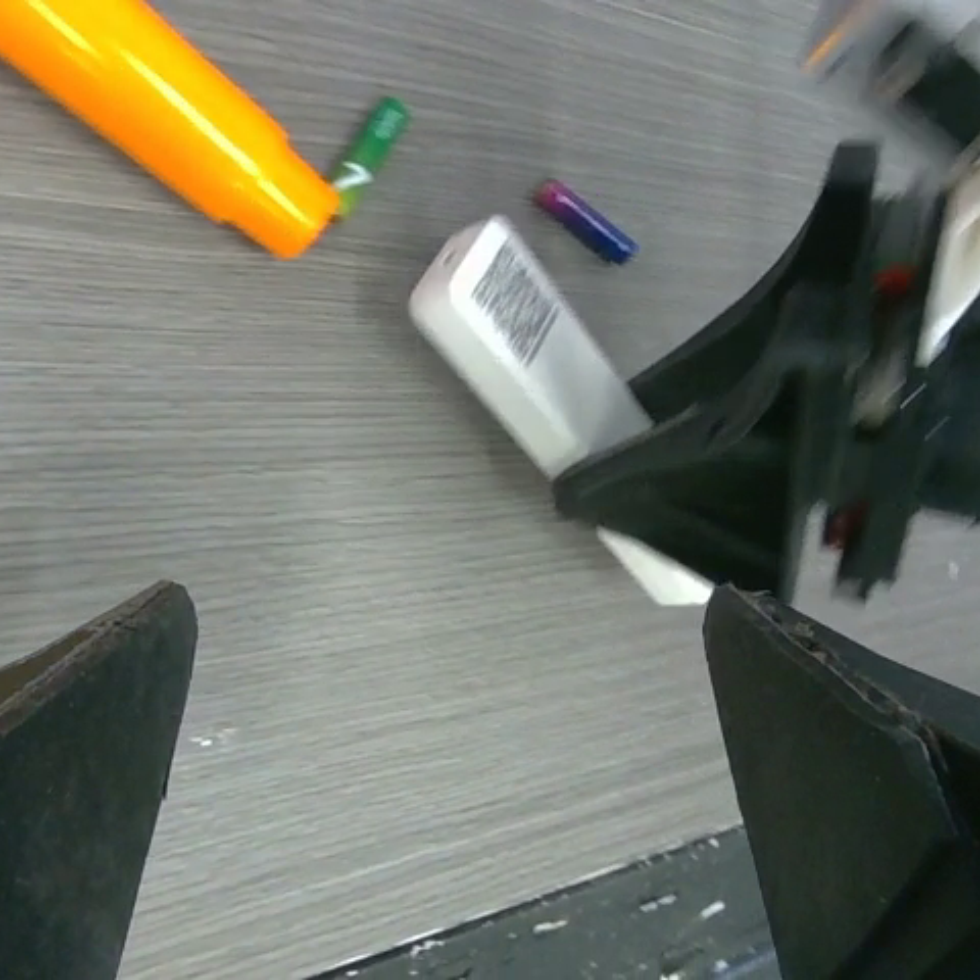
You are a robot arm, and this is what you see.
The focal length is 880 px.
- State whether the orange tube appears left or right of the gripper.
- To grasp the orange tube, the jaws have to slide left.
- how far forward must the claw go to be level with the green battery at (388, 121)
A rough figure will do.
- The forward offset of the green battery at (388, 121) from the gripper's fingertips along the approach axis is 18 cm.
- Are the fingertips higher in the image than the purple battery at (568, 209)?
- No.
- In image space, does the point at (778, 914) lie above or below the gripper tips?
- The point at (778, 914) appears below the gripper tips in the picture.
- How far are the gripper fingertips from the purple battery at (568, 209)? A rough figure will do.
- Distance from the claw tips to the purple battery at (568, 209) is estimated at 20 cm.
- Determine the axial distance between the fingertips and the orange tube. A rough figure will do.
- Depth-wise, along the approach, the orange tube lies in front of the fingers by 13 cm.
